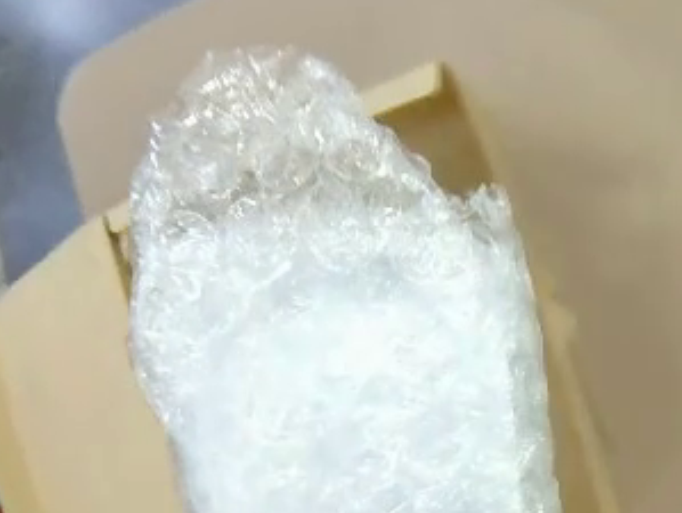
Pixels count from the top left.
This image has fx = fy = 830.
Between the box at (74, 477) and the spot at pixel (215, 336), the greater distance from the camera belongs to the box at (74, 477).
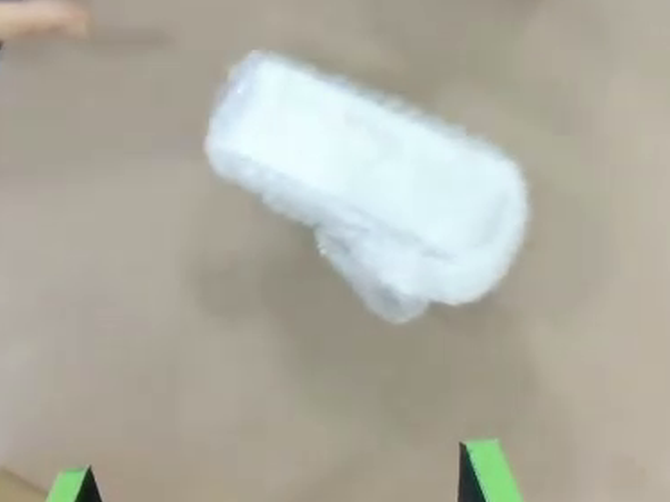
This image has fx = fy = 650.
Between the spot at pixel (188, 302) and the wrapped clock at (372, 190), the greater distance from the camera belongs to the spot at pixel (188, 302).
